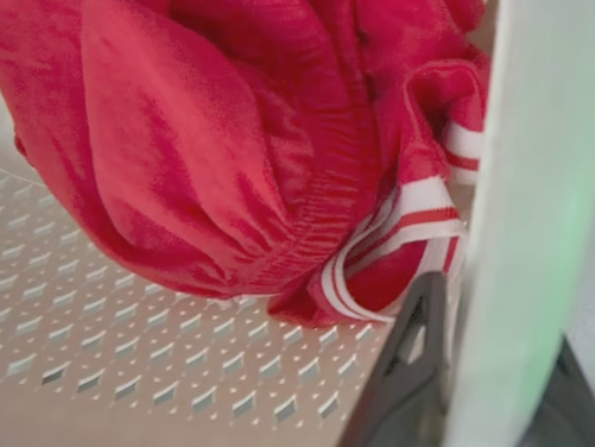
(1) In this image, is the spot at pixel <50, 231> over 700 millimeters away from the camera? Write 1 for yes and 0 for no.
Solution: 0
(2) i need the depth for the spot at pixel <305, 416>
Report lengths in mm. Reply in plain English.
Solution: Estimated at 188 millimeters.
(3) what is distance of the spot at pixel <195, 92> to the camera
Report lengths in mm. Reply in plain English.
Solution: 171 millimeters from the camera.
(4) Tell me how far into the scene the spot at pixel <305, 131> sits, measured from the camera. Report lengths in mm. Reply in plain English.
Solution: 177 millimeters, roughly.
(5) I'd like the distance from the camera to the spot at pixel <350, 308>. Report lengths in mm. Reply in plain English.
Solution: 195 millimeters from the camera.
